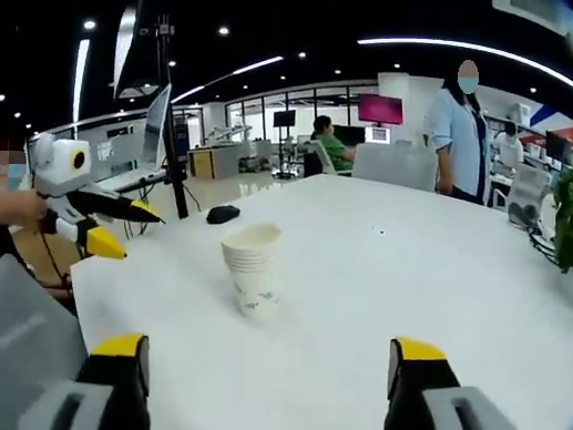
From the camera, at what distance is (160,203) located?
3.328m

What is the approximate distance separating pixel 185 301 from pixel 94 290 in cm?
20.7

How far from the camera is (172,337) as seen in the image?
0.243 metres

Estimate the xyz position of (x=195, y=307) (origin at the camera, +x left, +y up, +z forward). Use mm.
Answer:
(132, -135, 302)

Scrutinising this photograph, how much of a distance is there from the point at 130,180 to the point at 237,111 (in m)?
5.479

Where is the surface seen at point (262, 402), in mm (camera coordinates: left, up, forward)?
(20, -181, 170)

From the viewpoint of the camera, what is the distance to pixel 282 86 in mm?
5098

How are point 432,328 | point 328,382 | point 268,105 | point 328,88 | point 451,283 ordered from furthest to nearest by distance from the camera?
point 268,105 → point 328,88 → point 451,283 → point 432,328 → point 328,382

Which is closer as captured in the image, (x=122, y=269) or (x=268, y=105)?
(x=122, y=269)

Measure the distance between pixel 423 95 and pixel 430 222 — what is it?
4.461 metres

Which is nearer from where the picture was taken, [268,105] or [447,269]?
[447,269]

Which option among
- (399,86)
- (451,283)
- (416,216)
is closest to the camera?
(451,283)

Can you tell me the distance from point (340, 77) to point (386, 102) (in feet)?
9.013

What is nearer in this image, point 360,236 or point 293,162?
point 360,236

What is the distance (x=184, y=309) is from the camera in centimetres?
29.5

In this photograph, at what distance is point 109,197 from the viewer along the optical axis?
9.80 inches

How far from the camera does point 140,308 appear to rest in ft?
0.936

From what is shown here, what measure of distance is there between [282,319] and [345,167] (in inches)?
80.11

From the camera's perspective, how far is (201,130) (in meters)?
5.212

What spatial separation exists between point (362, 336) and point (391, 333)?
4.1cm

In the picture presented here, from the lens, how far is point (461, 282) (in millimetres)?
327

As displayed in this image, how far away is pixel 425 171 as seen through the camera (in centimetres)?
94.8

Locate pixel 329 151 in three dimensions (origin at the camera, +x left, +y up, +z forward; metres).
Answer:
(-0.413, 0.602, 2.116)
